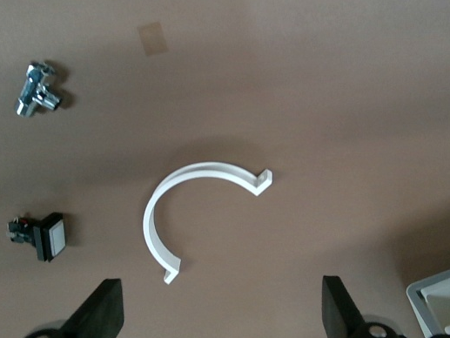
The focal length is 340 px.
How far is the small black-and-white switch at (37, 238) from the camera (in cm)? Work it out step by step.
True span: about 5.9 cm
Opposite edges: (15, 242), (64, 235)
Span in the image = sqrt((64 - 15)^2 + (242 - 235)^2) = 49 px
Distance from the camera = focal length * true span / span in the image = 340 * 5.9 / 49 = 40.9 cm
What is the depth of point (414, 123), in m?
0.38
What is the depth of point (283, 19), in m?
0.34
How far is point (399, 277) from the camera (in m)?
0.47
